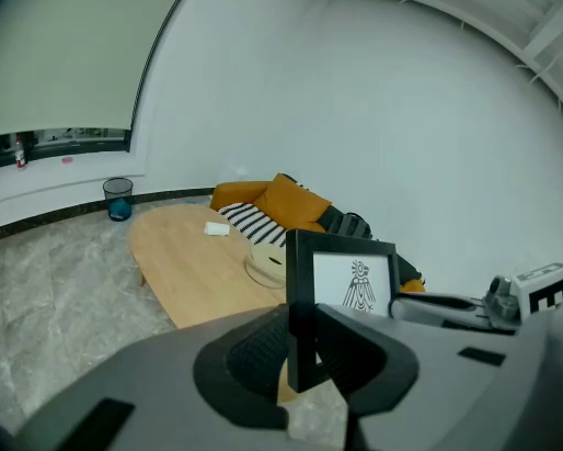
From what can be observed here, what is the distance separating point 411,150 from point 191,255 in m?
1.50

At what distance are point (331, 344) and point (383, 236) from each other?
1315 millimetres

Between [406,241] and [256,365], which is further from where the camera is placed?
[406,241]

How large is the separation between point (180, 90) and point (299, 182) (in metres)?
1.25

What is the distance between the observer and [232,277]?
0.64 meters

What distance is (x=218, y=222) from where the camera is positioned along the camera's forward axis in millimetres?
866

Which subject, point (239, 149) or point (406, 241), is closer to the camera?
point (406, 241)

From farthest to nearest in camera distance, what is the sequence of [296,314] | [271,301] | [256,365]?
1. [271,301]
2. [296,314]
3. [256,365]

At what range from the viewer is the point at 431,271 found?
3.237ft

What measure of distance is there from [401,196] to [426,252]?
49.1 centimetres

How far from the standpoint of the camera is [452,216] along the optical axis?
85.0 centimetres

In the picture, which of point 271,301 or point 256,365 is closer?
point 256,365

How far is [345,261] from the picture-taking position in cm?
12.6

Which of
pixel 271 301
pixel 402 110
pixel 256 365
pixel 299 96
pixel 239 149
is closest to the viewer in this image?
pixel 256 365

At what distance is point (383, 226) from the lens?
113.7 centimetres

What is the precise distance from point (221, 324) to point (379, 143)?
4.596ft

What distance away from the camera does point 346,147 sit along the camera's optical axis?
116.5 centimetres

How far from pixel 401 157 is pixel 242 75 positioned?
1.57 meters

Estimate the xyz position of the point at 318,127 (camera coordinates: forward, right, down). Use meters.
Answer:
(1.247, 0.297, -0.829)

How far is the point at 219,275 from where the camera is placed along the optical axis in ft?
2.03

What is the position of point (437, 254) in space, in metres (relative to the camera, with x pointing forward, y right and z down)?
(0.947, 1.197, 0.231)

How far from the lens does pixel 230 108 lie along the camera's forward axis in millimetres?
1377

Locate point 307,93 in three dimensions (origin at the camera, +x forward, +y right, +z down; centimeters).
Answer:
(122.5, 20.5, -117.8)
